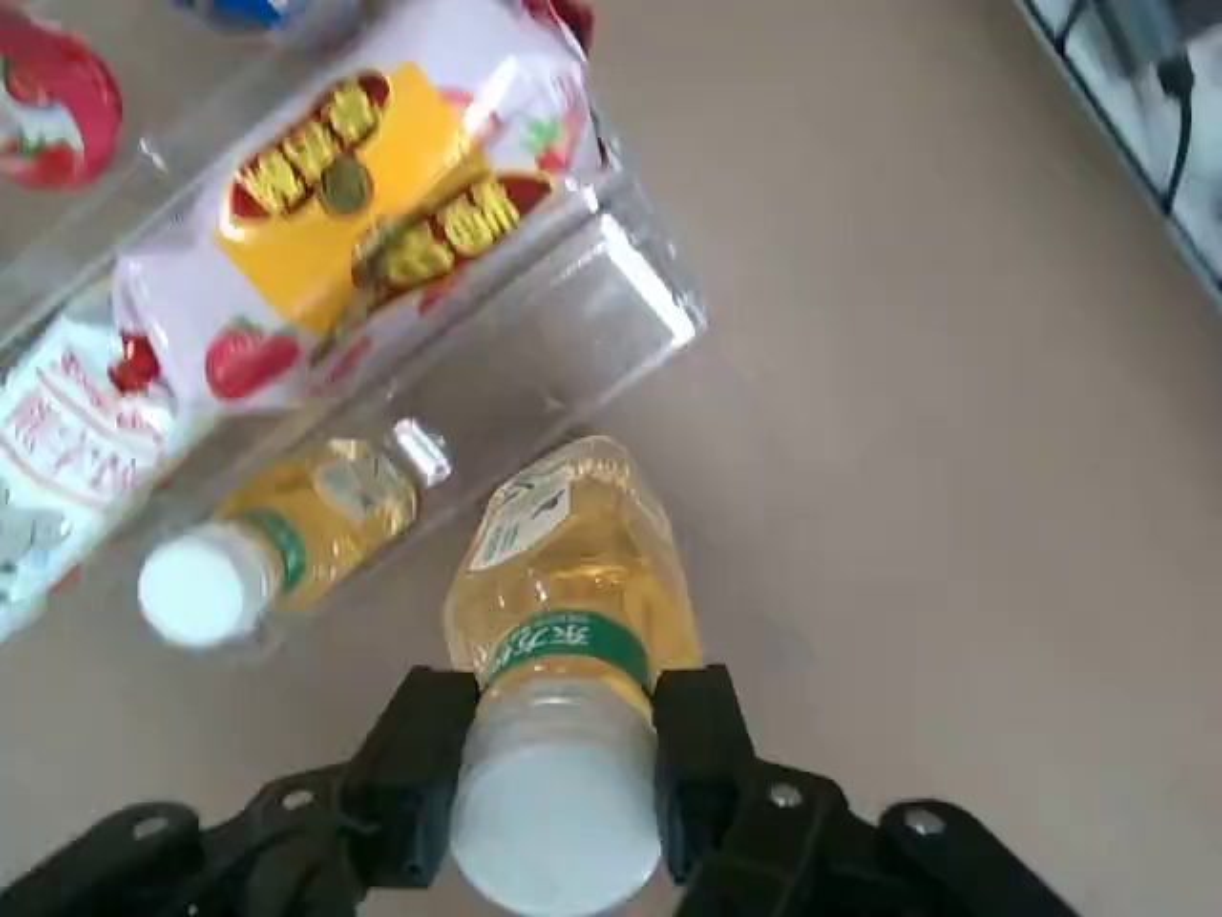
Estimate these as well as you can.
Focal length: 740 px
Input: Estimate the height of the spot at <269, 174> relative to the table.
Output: roughly 17.3 cm
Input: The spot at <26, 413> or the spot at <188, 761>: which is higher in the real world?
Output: the spot at <26, 413>
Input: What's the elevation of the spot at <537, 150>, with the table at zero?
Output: roughly 15.4 cm
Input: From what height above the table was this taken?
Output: roughly 40.7 cm
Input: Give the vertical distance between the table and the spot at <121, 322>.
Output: roughly 16.7 cm
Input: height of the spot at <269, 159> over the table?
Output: roughly 17.2 cm
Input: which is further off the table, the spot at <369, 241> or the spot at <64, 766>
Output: the spot at <369, 241>
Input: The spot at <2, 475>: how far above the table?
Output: roughly 16.9 cm
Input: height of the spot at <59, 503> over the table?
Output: roughly 16.4 cm
